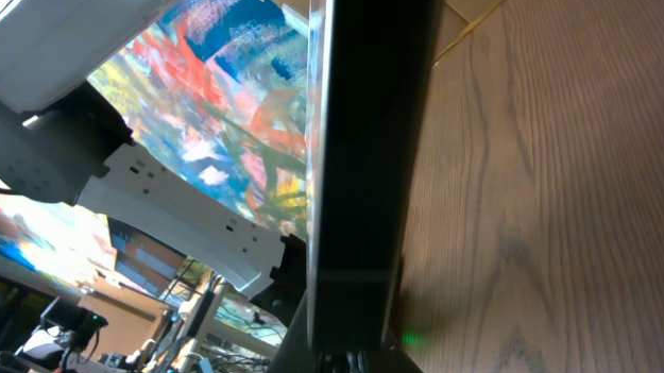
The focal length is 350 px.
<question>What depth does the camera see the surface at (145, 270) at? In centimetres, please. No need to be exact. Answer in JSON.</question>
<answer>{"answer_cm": 208}</answer>
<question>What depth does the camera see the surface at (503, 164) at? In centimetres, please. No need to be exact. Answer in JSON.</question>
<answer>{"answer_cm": 40}</answer>
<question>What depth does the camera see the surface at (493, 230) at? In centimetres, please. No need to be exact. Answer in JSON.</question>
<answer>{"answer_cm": 36}</answer>
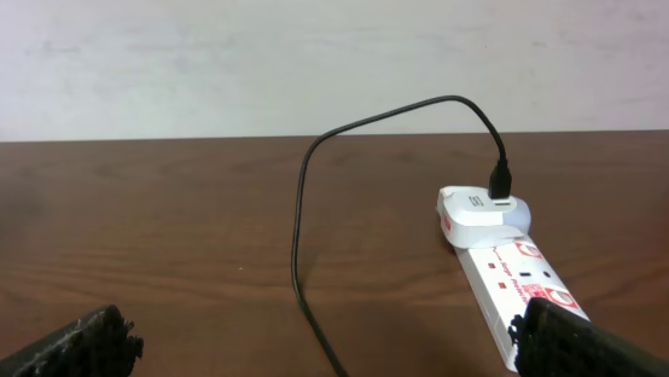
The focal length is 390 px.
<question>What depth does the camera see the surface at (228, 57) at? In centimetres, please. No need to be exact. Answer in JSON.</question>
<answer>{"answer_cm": 56}</answer>
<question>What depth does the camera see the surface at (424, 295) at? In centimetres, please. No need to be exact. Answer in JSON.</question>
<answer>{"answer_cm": 32}</answer>
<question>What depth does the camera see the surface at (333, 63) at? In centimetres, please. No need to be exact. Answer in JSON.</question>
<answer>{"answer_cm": 57}</answer>
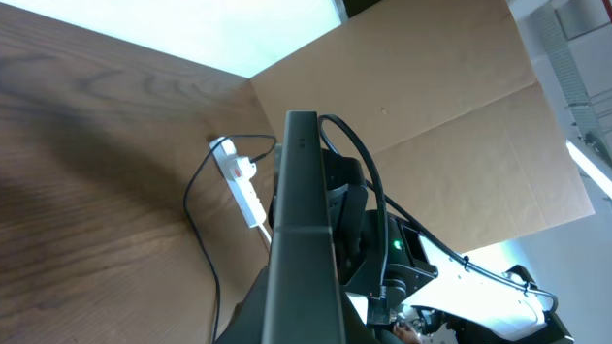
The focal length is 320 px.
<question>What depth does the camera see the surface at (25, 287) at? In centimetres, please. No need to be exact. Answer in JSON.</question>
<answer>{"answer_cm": 29}</answer>
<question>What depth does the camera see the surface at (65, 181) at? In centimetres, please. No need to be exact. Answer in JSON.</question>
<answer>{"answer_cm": 36}</answer>
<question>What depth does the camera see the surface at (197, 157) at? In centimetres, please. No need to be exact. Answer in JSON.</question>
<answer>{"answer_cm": 62}</answer>
